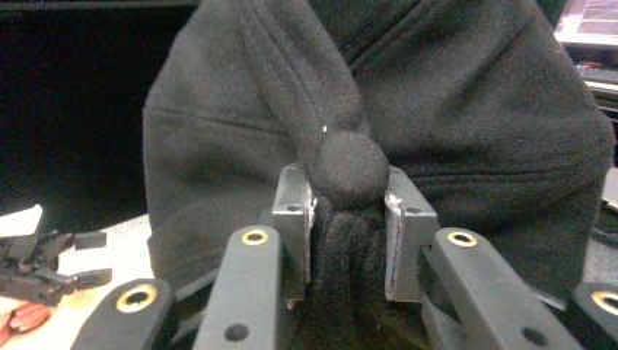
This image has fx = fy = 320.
Q1. What distance is the point at x=128, y=78 from the camera at, in mm?
A1. 1097 millimeters, roughly.

Q2. Need to know if the point at x=397, y=136 is further from the camera than the point at x=32, y=64. (Y/N)
A2. N

Q3. Straight-line distance, the point at x=110, y=180 to the point at x=128, y=78, in mm?
A3. The distance is about 423 millimeters.

Q4. In this picture, how far from the camera is the point at x=32, y=331, in mm?
A4. Around 423 millimeters.

